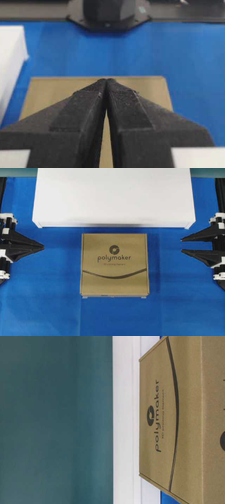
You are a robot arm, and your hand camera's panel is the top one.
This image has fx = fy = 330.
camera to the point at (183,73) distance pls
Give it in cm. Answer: 65.3 cm
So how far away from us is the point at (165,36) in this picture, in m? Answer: 0.781 m
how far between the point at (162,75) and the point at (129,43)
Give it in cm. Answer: 14.3 cm
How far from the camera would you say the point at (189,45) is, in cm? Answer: 75.1 cm
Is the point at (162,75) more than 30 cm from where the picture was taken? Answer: yes
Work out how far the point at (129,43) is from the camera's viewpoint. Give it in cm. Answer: 75.0 cm
